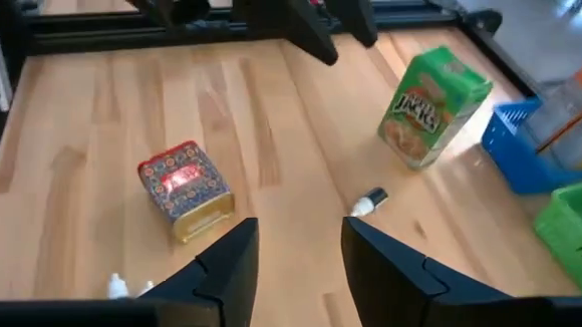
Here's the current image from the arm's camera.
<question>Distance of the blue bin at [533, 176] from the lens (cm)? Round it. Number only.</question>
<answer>36</answer>
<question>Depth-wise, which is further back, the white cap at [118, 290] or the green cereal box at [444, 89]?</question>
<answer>green cereal box</answer>
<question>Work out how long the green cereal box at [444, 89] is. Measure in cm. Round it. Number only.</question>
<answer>12</answer>
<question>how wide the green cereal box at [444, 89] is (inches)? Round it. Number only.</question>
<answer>3</answer>
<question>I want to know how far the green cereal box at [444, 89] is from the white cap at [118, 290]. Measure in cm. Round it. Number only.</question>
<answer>36</answer>
